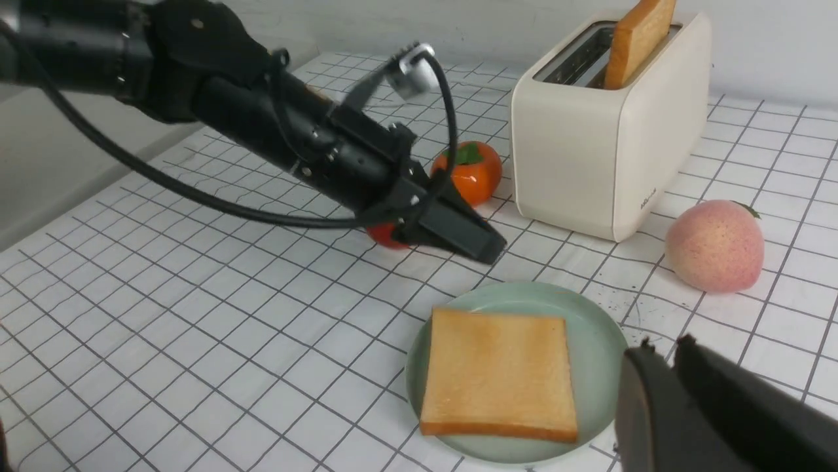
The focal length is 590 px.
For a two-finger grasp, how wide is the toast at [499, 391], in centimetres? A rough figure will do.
11 centimetres
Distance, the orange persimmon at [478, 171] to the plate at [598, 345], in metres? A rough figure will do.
0.25 metres
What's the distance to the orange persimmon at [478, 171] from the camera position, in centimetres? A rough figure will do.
67 centimetres
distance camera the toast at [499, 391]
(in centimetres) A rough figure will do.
45 centimetres
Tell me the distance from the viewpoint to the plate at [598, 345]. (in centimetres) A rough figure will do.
51 centimetres
